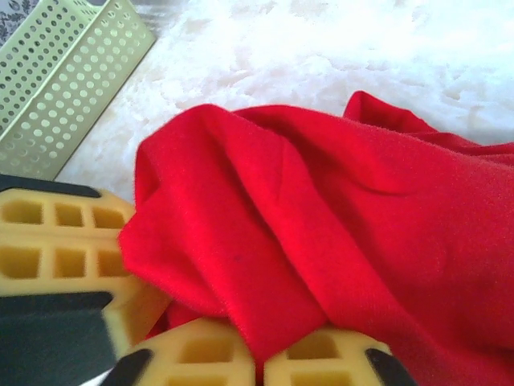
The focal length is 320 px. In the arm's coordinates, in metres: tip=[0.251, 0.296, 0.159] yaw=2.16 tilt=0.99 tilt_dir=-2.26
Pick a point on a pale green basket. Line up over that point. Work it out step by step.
Pale green basket: pixel (67, 60)
Where the gripper would land: (259, 315)
Gap right in the image ≈ -0.278 m
Gap up in the image ≈ 0.315 m
Image right, in the arm's axes = (cos(yaw), sin(yaw)) = (cos(2.16), sin(2.16)) = (-0.556, 0.831)
Image up, in the arm's axes = (-sin(yaw), cos(yaw)) = (-0.831, -0.556)
Move = gap right * image right + gap up * image up = -0.278 * (-0.556, 0.831) + 0.315 * (-0.831, -0.556) = (-0.107, -0.406) m
Target = tip + move = (0.251, 0.296) + (-0.107, -0.406) = (0.144, -0.110) m
Distance to move = sqrt((-0.107)^2 + (-0.406)^2) = 0.420 m
Lined up already (within 0.02 m)? 0.420 >= 0.02, so no
